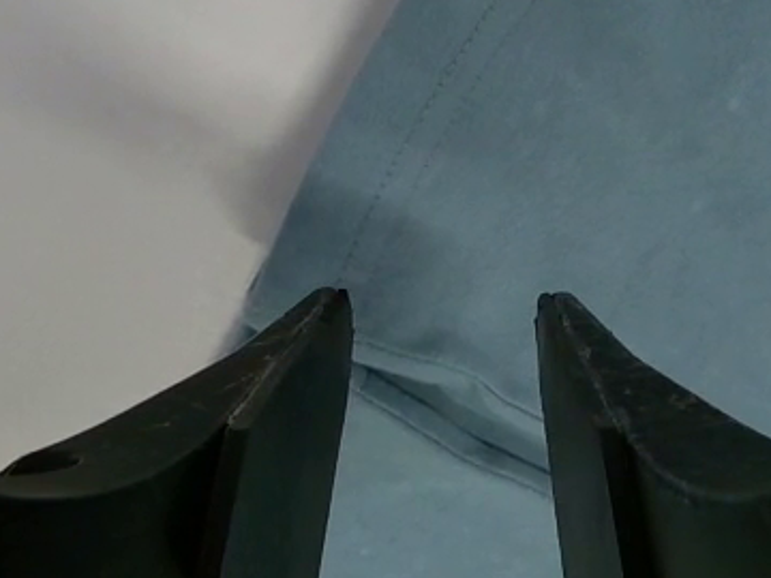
Is the gripper going to be short of the cloth @ x=622, y=101 even after moving 5 inches in the direction it points? Answer yes or no.
No
L/R offset to the cloth @ x=622, y=101 from the tips? In inches, please. Count right as positive.
1.5
